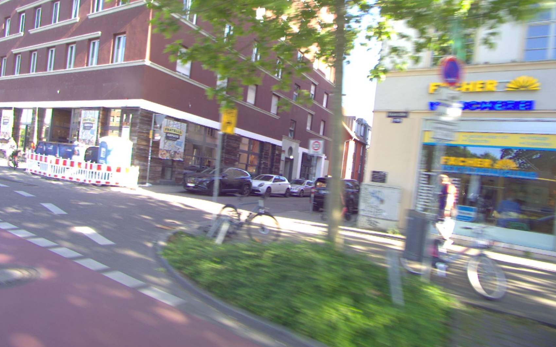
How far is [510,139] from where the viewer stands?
889 centimetres

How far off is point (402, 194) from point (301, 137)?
2319 cm

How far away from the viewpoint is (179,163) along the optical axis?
19251 mm

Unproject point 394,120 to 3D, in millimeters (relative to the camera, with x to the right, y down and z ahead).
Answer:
(3714, -1645, 10446)

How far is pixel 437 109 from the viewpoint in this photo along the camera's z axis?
4525 millimetres

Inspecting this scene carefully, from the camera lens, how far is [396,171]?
34.0 feet

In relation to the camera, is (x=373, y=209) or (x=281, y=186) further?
(x=281, y=186)

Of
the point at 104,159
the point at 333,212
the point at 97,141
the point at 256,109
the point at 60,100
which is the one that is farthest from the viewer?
the point at 256,109

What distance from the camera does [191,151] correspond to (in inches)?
1451

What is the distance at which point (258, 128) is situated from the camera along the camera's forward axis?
26191 mm

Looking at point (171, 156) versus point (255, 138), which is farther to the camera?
point (255, 138)

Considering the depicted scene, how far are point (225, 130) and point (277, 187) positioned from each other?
14554mm

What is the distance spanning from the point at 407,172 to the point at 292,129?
73.1 feet

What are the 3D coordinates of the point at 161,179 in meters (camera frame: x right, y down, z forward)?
(-6.78, 0.36, 18.70)

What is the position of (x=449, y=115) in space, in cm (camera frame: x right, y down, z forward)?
(242, -79, 463)

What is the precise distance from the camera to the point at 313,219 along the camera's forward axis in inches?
478

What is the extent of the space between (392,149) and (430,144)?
112cm

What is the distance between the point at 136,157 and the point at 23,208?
9.23m

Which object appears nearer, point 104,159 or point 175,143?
point 104,159

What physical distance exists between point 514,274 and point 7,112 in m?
32.6

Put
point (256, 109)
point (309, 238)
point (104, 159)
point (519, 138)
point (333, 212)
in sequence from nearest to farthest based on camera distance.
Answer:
point (333, 212) < point (309, 238) < point (519, 138) < point (104, 159) < point (256, 109)

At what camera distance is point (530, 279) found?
635cm

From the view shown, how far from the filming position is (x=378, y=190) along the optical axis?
1014cm
